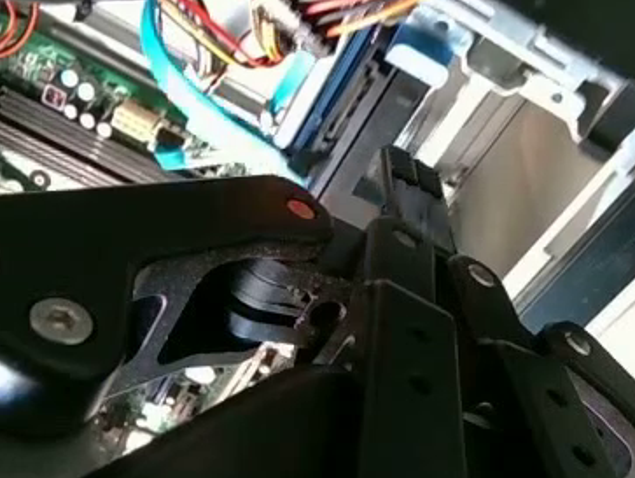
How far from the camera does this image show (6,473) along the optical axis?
2.68 inches

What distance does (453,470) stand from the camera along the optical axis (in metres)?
0.072

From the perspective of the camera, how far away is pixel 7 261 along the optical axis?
0.078 meters

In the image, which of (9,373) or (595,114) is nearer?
(9,373)

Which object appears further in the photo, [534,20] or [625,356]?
[625,356]

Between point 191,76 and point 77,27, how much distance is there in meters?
0.064

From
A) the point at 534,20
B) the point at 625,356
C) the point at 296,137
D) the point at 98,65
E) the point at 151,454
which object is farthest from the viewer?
the point at 625,356

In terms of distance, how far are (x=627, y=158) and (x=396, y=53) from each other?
0.066 meters

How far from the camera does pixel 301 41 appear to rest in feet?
0.538

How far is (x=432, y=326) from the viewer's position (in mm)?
95

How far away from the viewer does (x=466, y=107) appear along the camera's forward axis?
0.348 m

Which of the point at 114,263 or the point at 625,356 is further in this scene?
the point at 625,356

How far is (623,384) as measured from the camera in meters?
0.112

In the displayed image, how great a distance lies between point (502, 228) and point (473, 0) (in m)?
0.147

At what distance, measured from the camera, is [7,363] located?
0.069 meters

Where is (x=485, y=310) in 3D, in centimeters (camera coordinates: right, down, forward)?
(2.9, 1.2, 11.8)

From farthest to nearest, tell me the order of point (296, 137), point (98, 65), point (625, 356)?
point (625, 356)
point (98, 65)
point (296, 137)

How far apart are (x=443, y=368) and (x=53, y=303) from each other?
47 millimetres

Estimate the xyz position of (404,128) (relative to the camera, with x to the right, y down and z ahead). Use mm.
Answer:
(25, -31, 197)

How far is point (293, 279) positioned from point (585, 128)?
10.1cm

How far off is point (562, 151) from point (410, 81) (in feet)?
0.338

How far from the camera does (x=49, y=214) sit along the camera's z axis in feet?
0.287

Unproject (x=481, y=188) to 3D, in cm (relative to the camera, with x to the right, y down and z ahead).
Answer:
(8.2, -2.5, 34.0)
